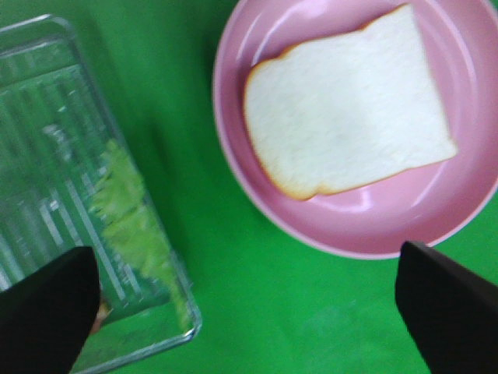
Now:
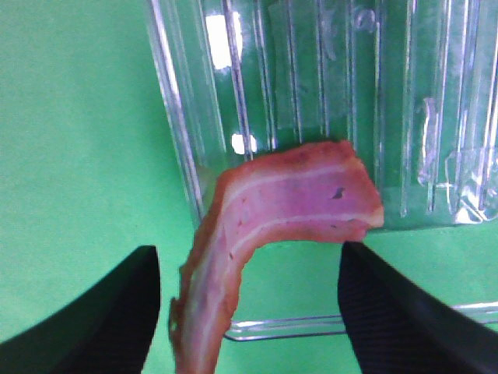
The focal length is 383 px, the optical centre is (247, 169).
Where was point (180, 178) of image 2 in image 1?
out of view
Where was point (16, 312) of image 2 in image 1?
out of view
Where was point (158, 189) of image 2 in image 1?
out of view
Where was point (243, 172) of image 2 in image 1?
out of view
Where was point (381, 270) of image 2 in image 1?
on the gripper
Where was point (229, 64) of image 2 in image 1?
out of view
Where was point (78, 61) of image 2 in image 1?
out of view
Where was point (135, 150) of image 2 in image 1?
out of view
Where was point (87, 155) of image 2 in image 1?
out of view
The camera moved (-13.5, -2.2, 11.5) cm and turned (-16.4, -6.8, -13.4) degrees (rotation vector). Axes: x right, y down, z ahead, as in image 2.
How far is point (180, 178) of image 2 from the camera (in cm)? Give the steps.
Match in image 1: out of view, so can't triangulate
Estimated depth ~ 17.2 cm
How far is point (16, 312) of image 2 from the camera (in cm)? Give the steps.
Match in image 1: out of view, so can't triangulate
Estimated depth ~ 20.8 cm
